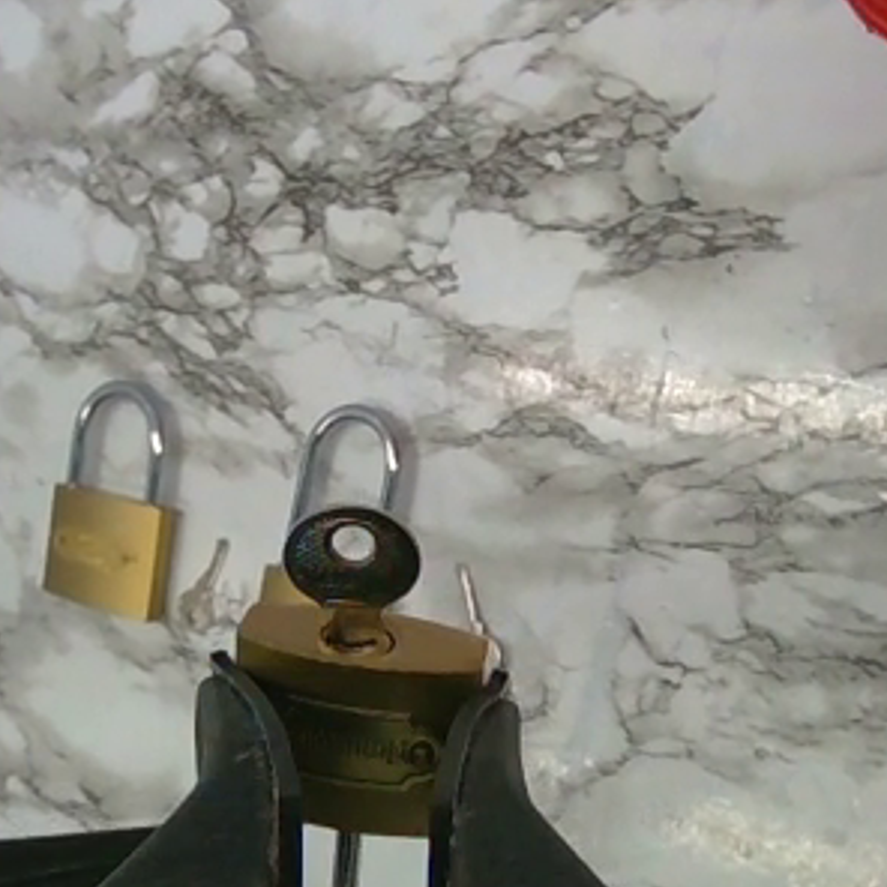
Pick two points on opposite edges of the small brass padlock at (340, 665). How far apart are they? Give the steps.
Physical size: about 2.8 cm
Endpoints: (242, 628), (458, 710)
Size in pixels = sqrt((458 - 242)^2 + (710 - 628)^2) = 231 px
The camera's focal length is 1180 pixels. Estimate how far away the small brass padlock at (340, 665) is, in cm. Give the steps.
Depth = focal length * physical size / size in pixels = 1180 * 2.8 / 231 = 14.3 cm
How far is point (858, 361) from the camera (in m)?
0.36
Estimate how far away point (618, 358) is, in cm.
40.5
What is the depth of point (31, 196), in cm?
55.2
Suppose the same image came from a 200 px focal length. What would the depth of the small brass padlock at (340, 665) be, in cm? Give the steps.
Depth = focal length * physical size / size in pixels = 200 * 2.8 / 231 = 2.4 cm
